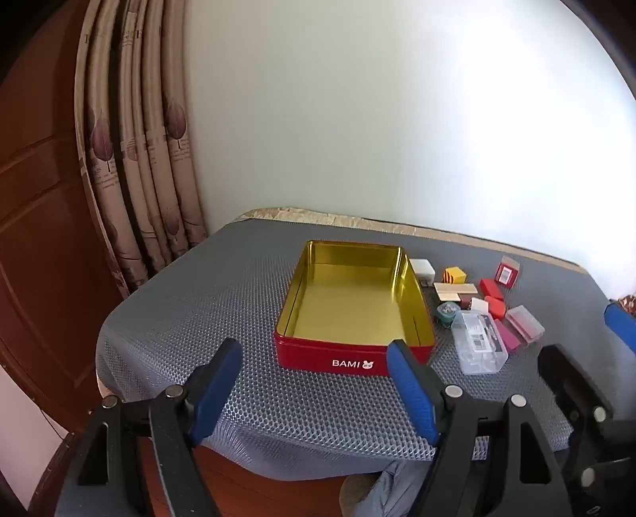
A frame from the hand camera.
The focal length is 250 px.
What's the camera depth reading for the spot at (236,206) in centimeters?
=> Depth: 80.8 cm.
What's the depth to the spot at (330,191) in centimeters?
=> The spot at (330,191) sits about 67.6 cm away.
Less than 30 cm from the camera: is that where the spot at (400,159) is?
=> no
